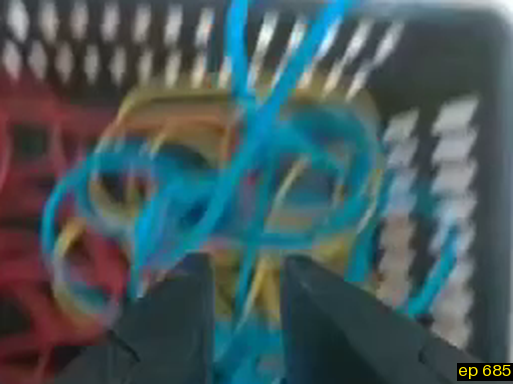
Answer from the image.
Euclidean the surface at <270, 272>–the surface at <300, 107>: 0.044 meters
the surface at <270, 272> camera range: 0.177 meters
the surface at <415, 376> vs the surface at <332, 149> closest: The surface at <415, 376>
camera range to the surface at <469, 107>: 0.146 meters
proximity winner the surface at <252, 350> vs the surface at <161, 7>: The surface at <161, 7>
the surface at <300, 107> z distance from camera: 0.172 meters
